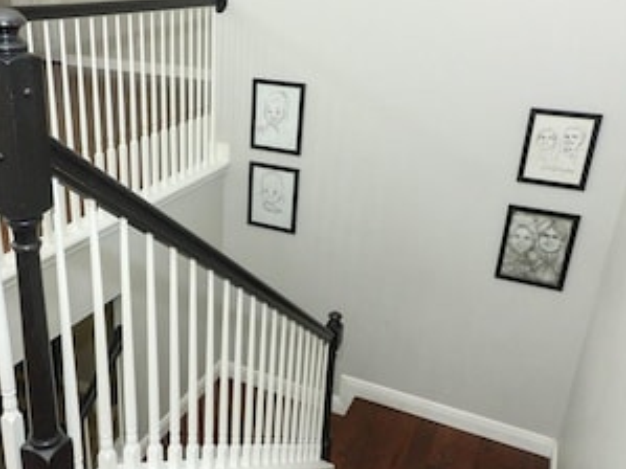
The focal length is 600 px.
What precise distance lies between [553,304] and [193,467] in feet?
7.94

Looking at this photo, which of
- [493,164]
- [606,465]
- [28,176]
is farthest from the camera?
[493,164]

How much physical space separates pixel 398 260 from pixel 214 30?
5.81 feet

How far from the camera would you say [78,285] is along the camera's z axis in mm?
2847

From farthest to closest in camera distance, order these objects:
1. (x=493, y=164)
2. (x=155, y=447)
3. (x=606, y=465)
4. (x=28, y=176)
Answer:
(x=493, y=164) → (x=606, y=465) → (x=155, y=447) → (x=28, y=176)

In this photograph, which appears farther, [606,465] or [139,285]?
[139,285]

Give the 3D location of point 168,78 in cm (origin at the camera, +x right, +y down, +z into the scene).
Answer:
(-86, -92, 345)

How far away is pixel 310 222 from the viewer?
3.87 metres

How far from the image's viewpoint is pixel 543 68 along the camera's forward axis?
3.10m

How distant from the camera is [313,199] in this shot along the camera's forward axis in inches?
150

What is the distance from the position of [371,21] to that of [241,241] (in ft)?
5.39

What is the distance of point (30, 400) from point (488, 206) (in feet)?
9.22

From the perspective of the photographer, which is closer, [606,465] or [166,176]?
[606,465]

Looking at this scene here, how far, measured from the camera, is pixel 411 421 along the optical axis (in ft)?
13.2

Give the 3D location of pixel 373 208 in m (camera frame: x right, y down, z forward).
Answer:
(0.33, -0.16, 3.67)

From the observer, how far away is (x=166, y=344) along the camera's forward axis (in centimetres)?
347

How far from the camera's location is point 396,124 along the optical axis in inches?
136

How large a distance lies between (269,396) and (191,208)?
59.4 inches

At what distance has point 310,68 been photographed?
3.50 metres

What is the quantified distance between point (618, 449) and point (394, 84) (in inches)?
79.0

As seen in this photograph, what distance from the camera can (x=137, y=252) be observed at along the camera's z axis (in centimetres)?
325

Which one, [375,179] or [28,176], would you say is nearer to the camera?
[28,176]

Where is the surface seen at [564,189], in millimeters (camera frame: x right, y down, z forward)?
(1224, -227, 3271)
